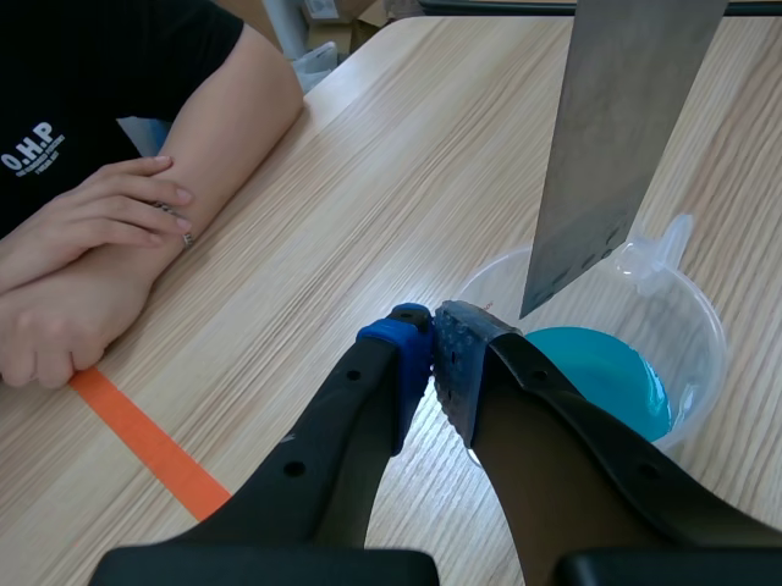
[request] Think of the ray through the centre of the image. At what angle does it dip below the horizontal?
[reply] 48 deg.
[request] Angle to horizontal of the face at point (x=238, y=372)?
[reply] 0 deg.
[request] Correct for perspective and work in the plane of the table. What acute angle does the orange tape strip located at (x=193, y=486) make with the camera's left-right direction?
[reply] 37 deg.
